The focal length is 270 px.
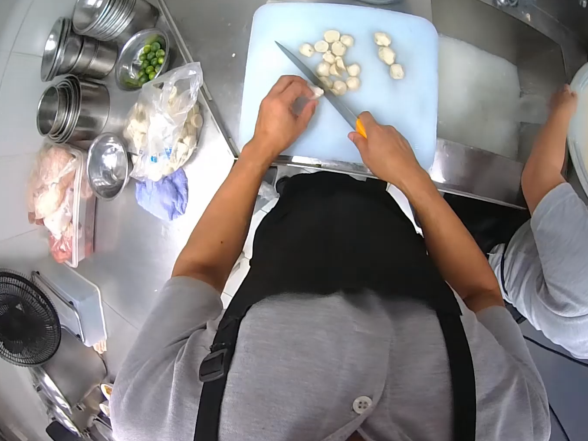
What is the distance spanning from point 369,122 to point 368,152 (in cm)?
5.2

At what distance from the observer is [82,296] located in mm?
670

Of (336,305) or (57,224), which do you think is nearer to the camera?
(336,305)

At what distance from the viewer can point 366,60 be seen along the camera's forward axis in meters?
0.435

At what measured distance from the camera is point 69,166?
46.8 cm

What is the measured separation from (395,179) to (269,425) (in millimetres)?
340

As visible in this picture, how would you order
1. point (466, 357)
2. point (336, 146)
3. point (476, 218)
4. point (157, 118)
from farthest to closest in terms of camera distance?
point (476, 218) > point (336, 146) > point (157, 118) > point (466, 357)

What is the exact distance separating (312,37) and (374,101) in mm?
178

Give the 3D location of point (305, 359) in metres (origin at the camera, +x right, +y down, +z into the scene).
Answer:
(0.008, 0.090, 0.155)

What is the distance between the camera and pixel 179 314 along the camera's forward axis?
254mm

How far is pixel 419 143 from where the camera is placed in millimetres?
452

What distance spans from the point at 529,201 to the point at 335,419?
1.442 feet

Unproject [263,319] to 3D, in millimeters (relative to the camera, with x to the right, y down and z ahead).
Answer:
(-22, 73, 187)

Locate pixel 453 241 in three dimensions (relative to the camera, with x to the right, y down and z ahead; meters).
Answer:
(0.228, 0.030, 0.330)

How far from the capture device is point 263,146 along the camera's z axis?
1.375ft

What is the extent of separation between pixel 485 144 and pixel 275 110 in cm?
71.9

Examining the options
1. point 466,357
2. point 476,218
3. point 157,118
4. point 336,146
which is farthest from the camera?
point 476,218

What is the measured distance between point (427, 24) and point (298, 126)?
14.47 inches

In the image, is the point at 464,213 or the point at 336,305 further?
the point at 464,213

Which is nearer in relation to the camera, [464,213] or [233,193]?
[233,193]

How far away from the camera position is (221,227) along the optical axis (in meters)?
0.387

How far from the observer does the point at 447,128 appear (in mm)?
716

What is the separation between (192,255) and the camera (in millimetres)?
365
